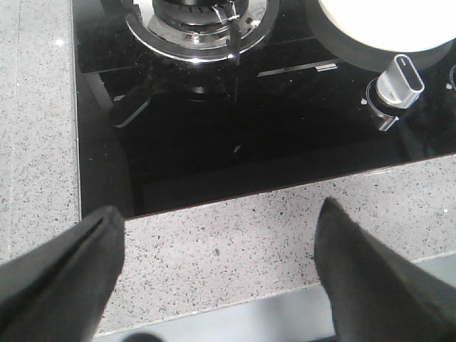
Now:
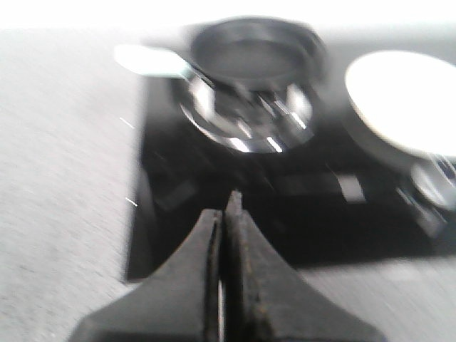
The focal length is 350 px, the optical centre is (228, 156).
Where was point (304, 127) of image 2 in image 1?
[258, 24]
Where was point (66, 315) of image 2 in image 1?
hidden
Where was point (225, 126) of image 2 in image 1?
[167, 34]
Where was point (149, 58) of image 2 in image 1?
out of view
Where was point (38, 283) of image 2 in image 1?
out of view
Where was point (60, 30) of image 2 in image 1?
out of view
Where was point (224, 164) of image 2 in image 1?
[171, 82]
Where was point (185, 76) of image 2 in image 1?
out of view
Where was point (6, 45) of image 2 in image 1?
out of view
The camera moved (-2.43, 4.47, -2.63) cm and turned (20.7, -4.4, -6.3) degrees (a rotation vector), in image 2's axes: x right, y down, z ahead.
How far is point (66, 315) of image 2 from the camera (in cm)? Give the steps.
Match in image 1: hidden, so can't triangulate
Estimated depth ≈ 28.3 cm
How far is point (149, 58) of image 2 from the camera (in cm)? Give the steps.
Match in image 1: out of view, so can't triangulate
Estimated depth ≈ 34.3 cm
